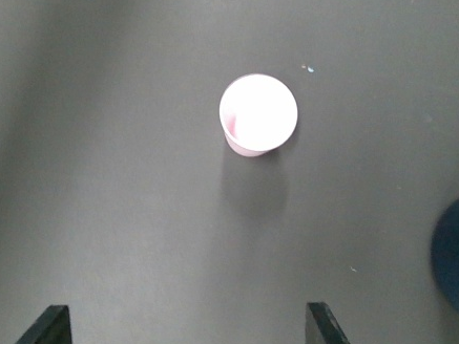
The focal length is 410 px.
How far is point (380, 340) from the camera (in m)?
0.445
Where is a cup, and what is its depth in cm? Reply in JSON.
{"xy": [258, 112], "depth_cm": 43.2}
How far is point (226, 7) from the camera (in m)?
0.498
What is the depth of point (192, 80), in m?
0.483
